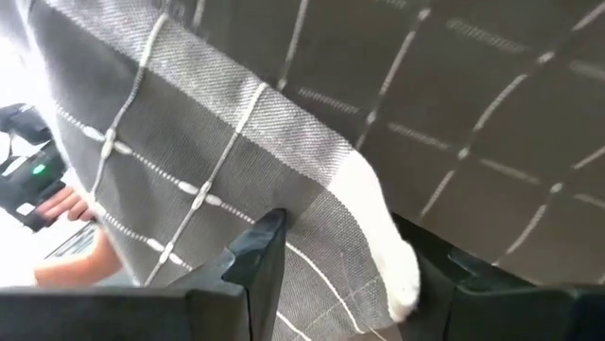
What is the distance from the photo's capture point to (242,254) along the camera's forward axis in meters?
0.068

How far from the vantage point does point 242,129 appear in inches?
3.96

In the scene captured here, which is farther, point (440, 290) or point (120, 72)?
point (120, 72)

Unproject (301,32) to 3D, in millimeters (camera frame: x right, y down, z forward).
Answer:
(0, -40, 90)

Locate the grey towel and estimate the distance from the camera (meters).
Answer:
[379,123], 0.097 meters

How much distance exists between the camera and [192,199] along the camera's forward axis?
0.374 feet

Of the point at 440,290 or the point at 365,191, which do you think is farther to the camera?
the point at 365,191

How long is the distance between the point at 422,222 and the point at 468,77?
49mm

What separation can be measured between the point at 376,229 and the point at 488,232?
1.67 inches

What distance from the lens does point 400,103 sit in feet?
0.306

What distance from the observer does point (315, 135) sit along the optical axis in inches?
3.87

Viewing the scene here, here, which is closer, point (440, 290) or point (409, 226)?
point (440, 290)

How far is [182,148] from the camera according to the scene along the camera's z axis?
107 mm

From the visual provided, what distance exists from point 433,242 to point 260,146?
58 millimetres

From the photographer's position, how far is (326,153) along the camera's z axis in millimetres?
98

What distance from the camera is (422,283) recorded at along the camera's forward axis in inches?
2.81

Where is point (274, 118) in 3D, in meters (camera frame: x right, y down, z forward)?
(-0.008, -0.016, 0.098)

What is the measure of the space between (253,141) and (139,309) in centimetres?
7.1
